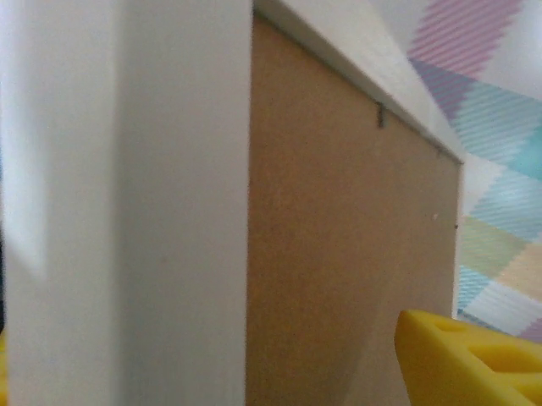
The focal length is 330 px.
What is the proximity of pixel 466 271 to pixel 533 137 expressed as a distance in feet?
0.767

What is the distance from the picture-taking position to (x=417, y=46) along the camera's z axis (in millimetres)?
413

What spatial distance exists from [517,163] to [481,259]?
0.164 meters

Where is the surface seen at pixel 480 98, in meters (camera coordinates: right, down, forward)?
(0.265, -0.131, 0.409)

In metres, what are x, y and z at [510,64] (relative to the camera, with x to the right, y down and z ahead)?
(0.280, -0.161, 0.379)

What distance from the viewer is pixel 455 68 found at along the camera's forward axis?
1.332ft

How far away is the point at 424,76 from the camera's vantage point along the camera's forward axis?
1.397 ft

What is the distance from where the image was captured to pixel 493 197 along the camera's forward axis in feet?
1.511

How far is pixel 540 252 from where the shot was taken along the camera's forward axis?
0.467 m

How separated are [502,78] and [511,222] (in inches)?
8.00

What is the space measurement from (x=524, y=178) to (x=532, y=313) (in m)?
0.237

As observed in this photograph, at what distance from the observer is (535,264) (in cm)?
47.9

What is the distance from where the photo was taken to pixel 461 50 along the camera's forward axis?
1.291 feet

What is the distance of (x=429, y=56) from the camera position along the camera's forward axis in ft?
1.352

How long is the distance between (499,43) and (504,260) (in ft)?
1.012

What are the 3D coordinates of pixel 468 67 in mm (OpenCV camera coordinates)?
(244, -166, 399)

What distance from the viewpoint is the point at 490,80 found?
395 millimetres
